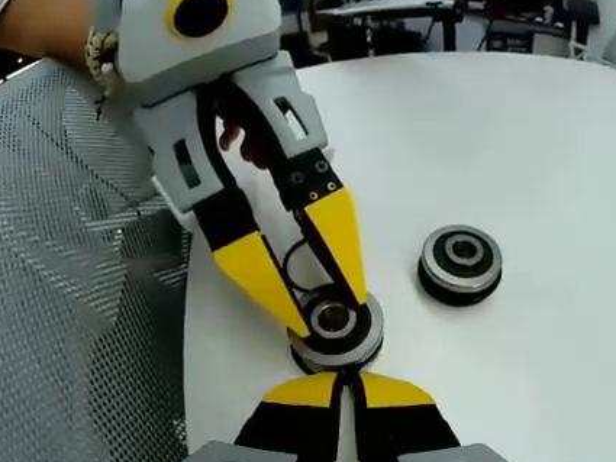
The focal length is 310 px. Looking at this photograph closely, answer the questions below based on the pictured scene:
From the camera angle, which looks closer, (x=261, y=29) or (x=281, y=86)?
(x=261, y=29)

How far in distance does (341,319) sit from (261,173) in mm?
166

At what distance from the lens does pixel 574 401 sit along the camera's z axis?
82 millimetres

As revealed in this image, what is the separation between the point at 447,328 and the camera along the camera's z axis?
13.0cm

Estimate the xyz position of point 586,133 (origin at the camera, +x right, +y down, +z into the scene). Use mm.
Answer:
(316, -111, 230)

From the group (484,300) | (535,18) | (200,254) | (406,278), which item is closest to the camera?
(484,300)

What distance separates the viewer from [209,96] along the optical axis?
140mm

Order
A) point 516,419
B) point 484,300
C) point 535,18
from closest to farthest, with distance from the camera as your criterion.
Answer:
point 516,419
point 484,300
point 535,18

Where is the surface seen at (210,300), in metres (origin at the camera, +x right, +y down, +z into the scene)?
(-0.057, 0.040, 0.169)

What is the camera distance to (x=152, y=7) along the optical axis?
3.08 inches

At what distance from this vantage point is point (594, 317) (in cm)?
10.5

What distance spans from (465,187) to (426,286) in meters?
0.099

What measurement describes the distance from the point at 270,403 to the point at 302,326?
0.043 m

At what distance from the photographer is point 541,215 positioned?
0.542 feet

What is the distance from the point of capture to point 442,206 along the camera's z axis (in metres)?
0.189

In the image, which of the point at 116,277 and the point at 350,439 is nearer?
the point at 350,439

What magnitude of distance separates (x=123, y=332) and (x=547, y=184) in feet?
1.029

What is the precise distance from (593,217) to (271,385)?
0.780 feet

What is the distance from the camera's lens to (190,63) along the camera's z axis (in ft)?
0.342

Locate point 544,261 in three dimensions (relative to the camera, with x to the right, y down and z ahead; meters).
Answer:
(0.137, 0.020, 0.140)

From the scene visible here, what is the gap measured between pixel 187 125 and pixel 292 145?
0.049 meters

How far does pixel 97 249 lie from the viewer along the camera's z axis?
16.4 cm

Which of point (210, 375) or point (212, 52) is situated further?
point (210, 375)
